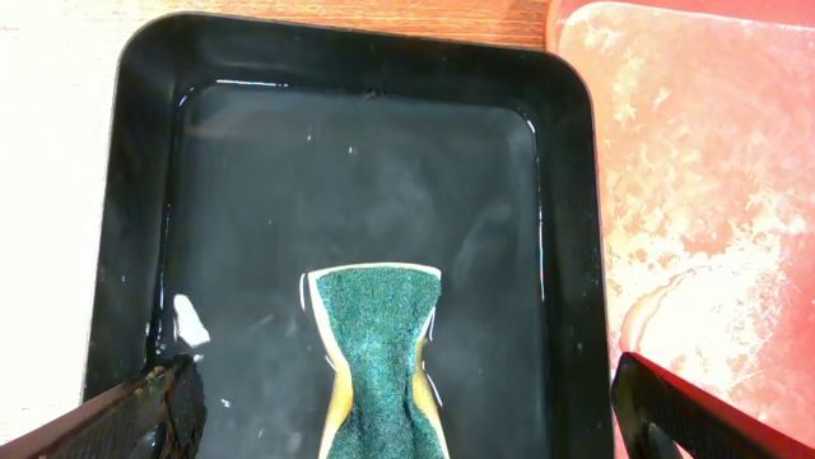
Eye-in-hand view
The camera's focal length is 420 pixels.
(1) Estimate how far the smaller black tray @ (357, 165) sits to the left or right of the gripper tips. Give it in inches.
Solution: That's 0.9 inches to the left.
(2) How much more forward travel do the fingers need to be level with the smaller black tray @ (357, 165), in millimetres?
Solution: That'd be 118 millimetres.
